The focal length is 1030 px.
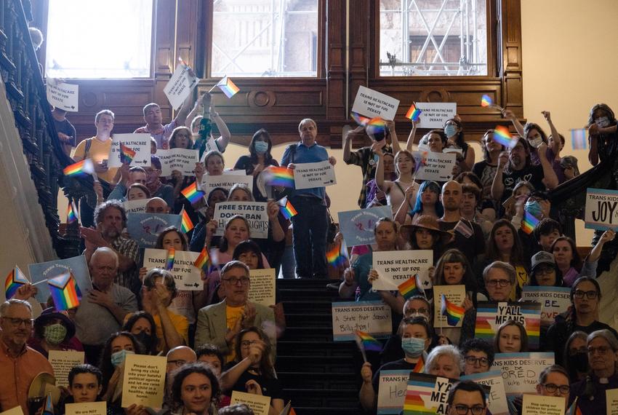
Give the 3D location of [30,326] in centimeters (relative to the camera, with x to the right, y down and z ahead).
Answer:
(-158, 68, 584)

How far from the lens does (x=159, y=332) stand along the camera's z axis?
642 centimetres

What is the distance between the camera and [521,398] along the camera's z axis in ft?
19.6

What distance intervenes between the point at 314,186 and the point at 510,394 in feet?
11.0

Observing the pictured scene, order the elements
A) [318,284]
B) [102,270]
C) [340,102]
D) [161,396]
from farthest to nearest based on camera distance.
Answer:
[340,102] → [318,284] → [102,270] → [161,396]

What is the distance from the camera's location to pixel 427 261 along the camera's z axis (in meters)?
7.05

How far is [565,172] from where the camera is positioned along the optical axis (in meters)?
9.25

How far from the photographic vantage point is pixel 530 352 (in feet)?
19.9

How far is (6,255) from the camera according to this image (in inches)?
309

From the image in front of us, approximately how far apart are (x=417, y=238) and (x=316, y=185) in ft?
6.12

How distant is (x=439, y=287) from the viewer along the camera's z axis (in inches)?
260

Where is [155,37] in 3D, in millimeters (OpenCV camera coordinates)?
(-2001, -2220, 13438)

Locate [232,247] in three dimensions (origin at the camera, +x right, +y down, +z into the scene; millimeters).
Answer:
(-565, 292, 7570)

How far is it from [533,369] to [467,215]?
2163mm

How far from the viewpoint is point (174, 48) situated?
13.4 metres

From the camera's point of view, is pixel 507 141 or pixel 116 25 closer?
pixel 507 141

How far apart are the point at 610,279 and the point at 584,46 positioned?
5924 mm

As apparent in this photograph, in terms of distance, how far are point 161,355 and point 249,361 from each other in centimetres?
60

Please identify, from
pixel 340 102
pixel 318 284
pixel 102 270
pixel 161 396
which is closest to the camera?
pixel 161 396

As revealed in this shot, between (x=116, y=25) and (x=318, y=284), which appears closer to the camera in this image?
(x=318, y=284)

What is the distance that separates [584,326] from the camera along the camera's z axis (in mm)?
6641

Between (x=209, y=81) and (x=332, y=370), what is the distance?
268 inches

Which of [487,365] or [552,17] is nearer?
[487,365]
